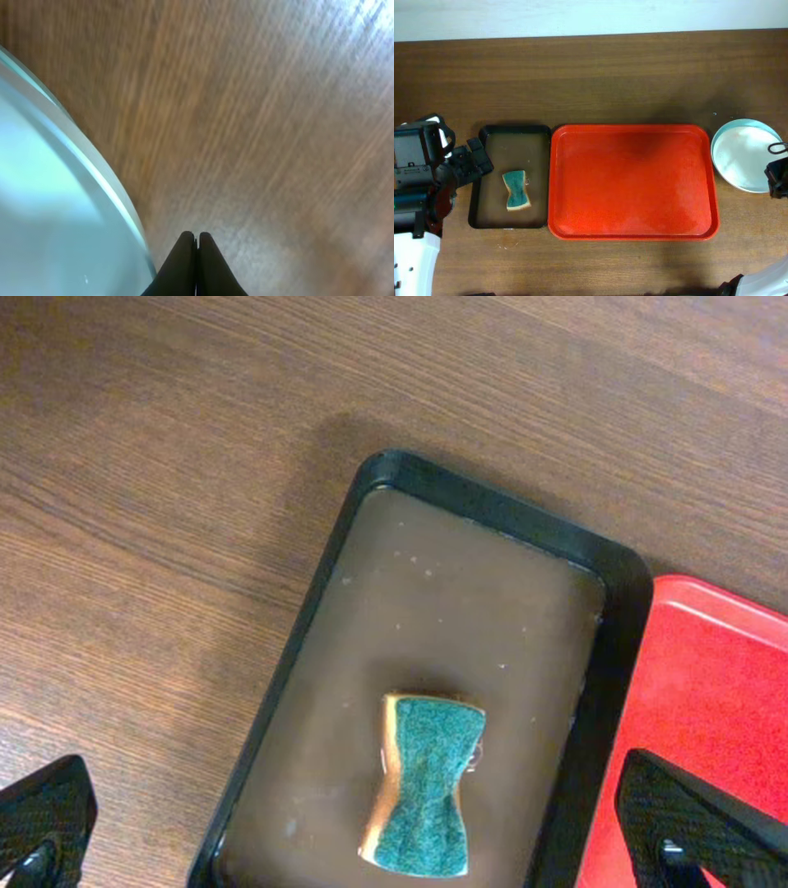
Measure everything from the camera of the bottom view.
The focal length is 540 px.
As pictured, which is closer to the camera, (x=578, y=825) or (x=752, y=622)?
(x=578, y=825)

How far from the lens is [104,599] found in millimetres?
296

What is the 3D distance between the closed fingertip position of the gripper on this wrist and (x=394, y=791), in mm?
209

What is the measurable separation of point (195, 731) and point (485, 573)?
0.20m

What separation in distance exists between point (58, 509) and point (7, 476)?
3.6 cm

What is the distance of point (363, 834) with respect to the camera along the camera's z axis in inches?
11.69

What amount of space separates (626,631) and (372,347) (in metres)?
0.25

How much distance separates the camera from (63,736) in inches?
10.98

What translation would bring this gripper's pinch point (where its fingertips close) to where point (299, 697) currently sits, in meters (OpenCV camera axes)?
(-0.048, 0.027, 0.211)

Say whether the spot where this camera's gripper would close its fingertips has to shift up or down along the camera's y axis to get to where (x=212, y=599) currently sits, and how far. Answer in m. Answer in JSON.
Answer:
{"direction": "up", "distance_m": 0.030}

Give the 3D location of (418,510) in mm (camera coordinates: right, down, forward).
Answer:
(16, -52, 343)

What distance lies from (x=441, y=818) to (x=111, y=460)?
0.923 ft

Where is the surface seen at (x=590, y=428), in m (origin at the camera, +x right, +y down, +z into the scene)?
(0.138, -0.115, 0.385)

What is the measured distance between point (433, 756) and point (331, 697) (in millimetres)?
67

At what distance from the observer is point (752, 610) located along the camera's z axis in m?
0.36

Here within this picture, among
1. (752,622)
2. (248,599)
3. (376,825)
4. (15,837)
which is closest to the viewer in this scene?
(15,837)

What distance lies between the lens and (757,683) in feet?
1.21

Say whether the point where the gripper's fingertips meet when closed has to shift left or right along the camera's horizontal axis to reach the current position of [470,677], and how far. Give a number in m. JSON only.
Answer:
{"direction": "right", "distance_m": 0.053}

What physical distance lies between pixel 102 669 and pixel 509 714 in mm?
240

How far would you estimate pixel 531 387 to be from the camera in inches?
15.06

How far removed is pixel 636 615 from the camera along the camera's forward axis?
1.067 ft

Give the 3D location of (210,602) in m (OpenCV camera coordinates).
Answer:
(-0.108, 0.006, 0.309)

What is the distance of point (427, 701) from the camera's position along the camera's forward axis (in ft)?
0.96

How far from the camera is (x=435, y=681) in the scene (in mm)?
324

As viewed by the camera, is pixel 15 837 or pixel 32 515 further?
pixel 32 515

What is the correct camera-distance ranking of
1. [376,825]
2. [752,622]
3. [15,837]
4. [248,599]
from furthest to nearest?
[752,622]
[248,599]
[376,825]
[15,837]

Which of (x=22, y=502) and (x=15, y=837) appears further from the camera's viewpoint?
(x=22, y=502)
